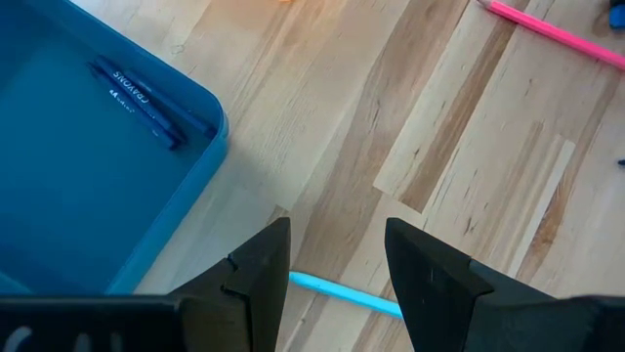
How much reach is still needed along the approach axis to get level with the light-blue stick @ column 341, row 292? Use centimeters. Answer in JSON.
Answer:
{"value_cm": 9.3}
